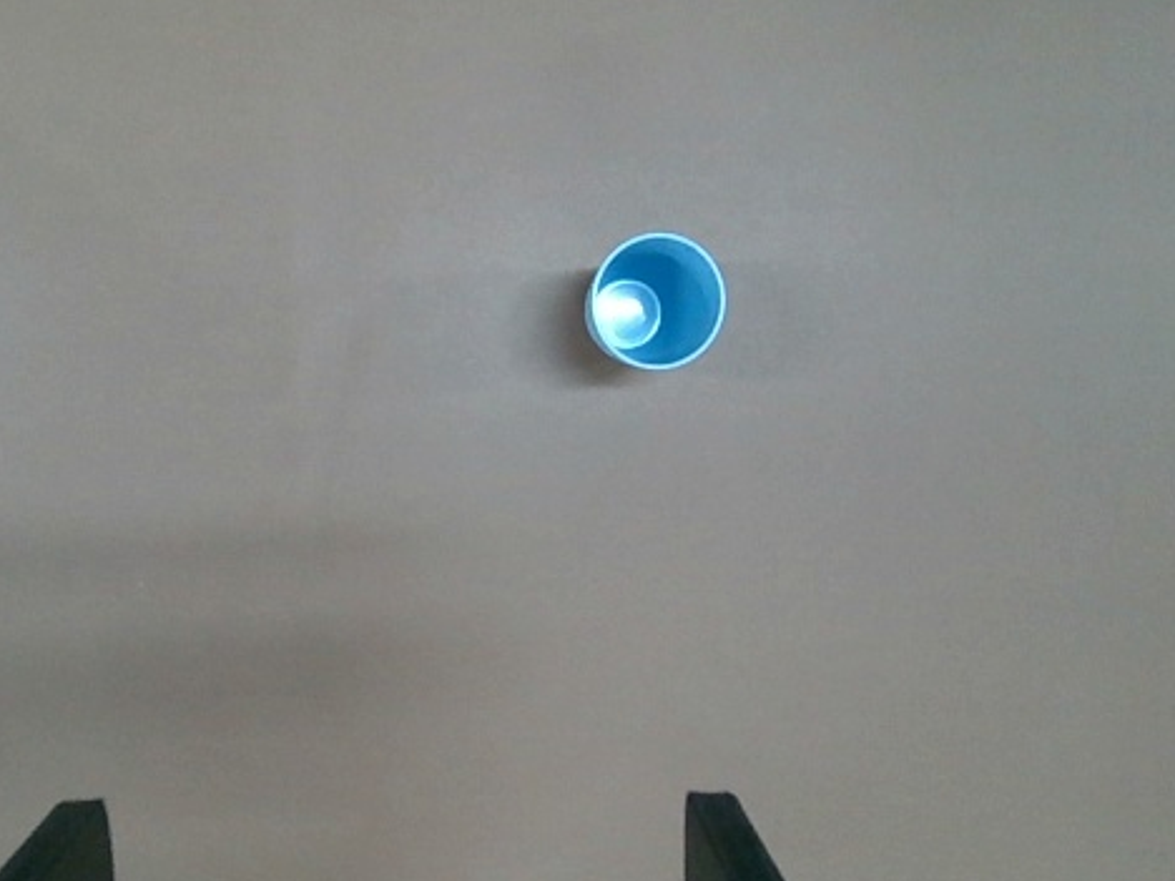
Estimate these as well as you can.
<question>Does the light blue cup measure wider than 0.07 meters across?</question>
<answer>yes</answer>
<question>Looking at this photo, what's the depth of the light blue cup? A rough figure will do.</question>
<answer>0.66 meters</answer>
